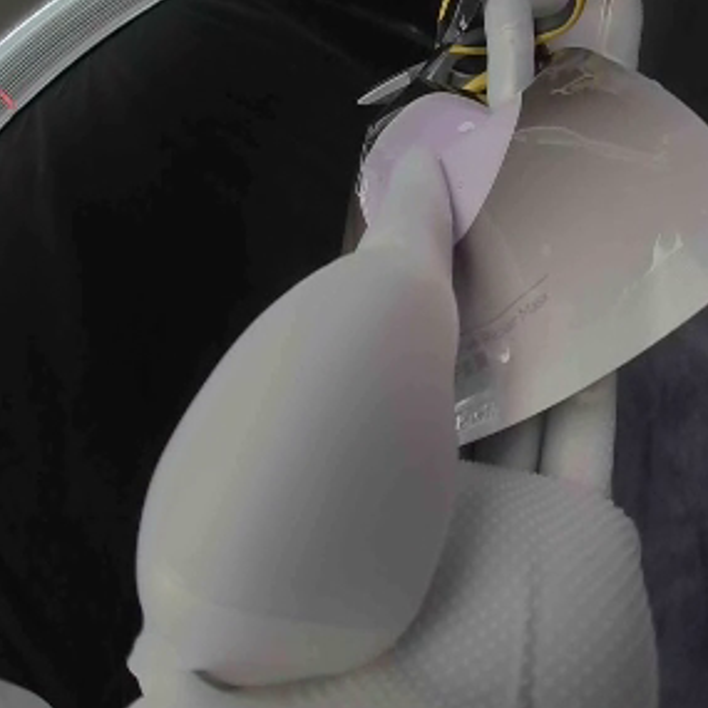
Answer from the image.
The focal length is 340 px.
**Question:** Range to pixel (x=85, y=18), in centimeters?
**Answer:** Approximately 83.0 centimeters.

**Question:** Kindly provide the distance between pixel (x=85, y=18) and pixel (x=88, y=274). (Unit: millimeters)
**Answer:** ~1052 millimeters

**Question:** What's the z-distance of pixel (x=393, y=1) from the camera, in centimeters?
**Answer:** Depth: 93.4 centimeters.

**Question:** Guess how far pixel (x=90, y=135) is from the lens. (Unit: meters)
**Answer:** That's 0.816 meters.

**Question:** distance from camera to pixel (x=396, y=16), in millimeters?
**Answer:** It's roughly 972 millimeters from the lens.

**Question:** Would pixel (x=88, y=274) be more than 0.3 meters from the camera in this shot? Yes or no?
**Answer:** yes

